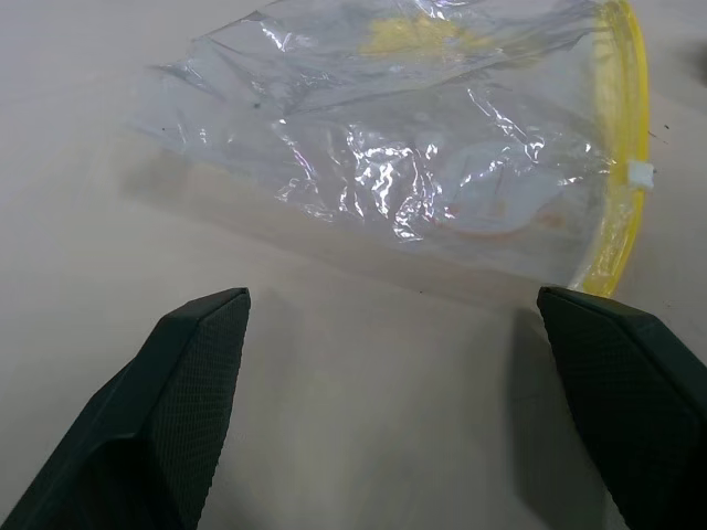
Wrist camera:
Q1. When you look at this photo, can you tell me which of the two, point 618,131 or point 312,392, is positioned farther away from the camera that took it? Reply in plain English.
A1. Looking at point 618,131 and point 312,392, the one further back is point 618,131.

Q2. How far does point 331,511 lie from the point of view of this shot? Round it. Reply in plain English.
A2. Point 331,511 appears at a camera distance of 8cm.

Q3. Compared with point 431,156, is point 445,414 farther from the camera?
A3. No.

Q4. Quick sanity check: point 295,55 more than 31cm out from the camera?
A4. No.

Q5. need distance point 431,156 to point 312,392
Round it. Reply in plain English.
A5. Straight-line distance, point 431,156 to point 312,392: 7cm.

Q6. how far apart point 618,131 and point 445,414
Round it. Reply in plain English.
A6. As the crow flies, point 618,131 to point 445,414 is 9cm.

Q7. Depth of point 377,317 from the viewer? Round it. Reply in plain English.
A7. The depth of point 377,317 is 10cm.

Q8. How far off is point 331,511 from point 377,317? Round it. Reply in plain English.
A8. Between point 377,317 and point 331,511, the distance is 4cm.

